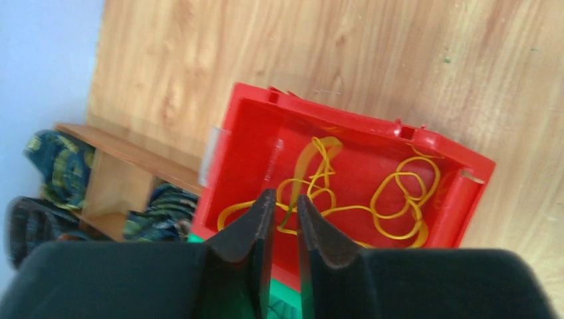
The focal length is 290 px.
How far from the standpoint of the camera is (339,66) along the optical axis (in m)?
0.256

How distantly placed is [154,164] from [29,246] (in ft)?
0.679

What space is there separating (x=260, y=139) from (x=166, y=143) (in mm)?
147

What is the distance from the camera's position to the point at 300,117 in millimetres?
211

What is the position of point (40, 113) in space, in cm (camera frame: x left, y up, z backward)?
(30.3, 6.0, -34.8)

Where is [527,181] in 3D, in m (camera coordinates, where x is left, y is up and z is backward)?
(-0.172, -0.013, -0.202)

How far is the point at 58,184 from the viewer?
0.338 metres

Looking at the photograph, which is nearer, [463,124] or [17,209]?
[463,124]

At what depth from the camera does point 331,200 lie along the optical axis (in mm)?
256

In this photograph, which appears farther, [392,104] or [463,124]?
[392,104]

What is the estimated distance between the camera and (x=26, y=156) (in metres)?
0.330

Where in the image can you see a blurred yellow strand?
(307, 166)

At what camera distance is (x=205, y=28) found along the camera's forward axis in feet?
1.031

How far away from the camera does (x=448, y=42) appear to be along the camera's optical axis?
222 millimetres

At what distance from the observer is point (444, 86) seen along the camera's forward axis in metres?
0.223

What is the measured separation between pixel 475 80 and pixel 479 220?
4.17 inches

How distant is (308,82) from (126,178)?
0.251 m

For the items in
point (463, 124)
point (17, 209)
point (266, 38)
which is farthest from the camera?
point (17, 209)

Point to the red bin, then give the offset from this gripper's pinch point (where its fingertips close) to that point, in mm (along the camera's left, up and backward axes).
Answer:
(372, 123), offset (-51, 42, -21)
